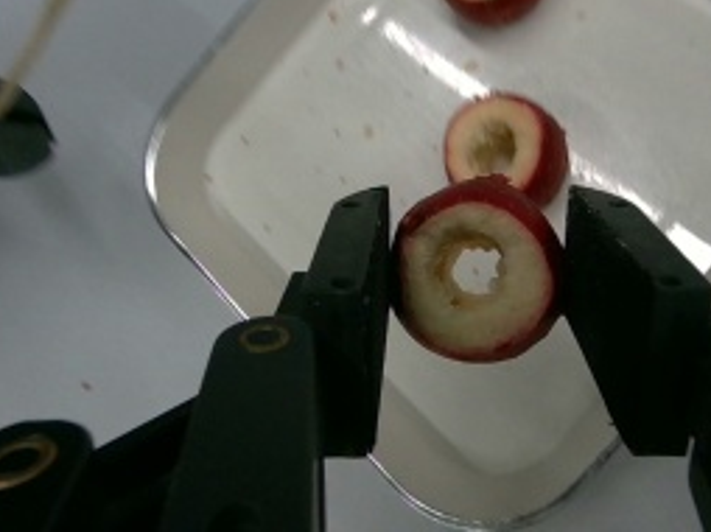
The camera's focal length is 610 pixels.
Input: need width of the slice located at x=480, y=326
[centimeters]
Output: 2.2cm
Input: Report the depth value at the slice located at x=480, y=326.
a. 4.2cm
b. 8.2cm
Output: b
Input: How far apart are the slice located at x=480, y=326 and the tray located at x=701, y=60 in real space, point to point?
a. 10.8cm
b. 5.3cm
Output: a
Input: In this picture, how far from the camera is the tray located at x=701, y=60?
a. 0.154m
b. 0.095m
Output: a
